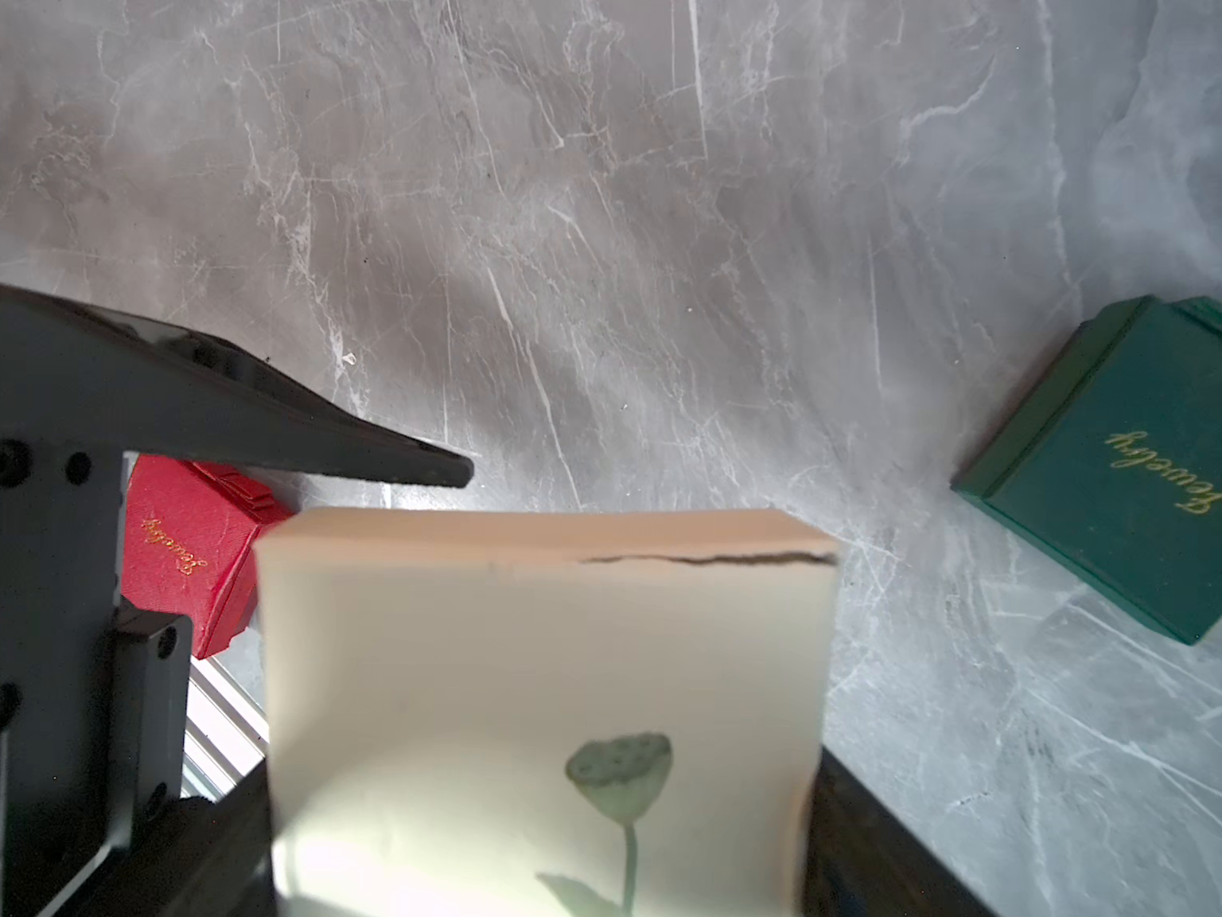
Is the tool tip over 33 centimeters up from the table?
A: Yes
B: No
B

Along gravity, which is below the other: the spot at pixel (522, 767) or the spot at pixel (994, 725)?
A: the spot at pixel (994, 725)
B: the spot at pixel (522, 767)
A

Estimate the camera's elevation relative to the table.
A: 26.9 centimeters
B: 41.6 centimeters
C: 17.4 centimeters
A

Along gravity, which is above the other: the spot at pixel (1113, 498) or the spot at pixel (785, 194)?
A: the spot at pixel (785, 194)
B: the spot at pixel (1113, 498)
B

